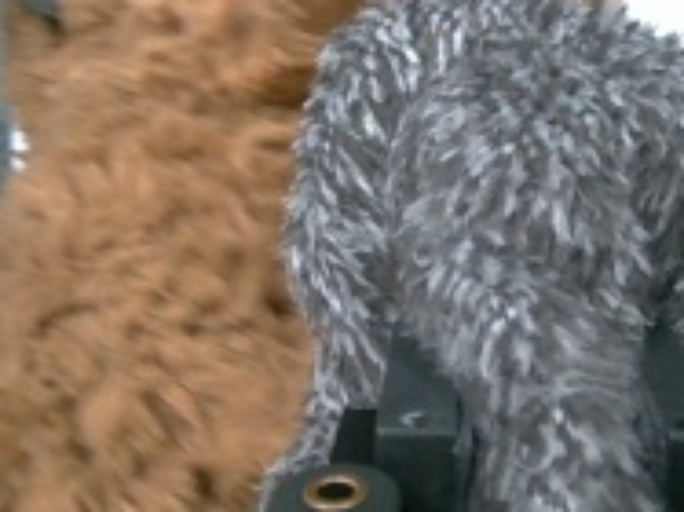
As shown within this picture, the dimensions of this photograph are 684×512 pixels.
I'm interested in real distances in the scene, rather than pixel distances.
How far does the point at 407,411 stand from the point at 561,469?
0.64 inches

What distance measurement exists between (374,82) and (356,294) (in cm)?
4.0

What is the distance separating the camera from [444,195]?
0.312 ft

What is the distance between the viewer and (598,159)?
96mm

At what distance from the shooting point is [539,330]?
79 mm

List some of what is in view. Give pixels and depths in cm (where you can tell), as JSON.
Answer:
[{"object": "grey limb", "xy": [532, 235], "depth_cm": 8.8}, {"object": "brown toy", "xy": [126, 323]}]

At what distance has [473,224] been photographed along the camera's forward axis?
3.57 inches

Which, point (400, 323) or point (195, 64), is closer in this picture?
point (400, 323)

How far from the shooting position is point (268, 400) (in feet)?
0.52

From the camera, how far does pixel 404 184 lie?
10.5cm

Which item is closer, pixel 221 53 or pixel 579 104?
pixel 579 104

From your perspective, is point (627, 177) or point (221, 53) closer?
point (627, 177)

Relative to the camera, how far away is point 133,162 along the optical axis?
0.18 meters

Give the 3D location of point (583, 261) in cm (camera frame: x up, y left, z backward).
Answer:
(-0.1, -2.7, -8.7)

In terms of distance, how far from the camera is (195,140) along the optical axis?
0.589 feet

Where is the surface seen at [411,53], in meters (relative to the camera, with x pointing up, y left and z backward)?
(0.032, -0.012, -0.129)

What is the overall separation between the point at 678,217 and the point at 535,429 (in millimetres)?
48

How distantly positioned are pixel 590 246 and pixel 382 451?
34 mm
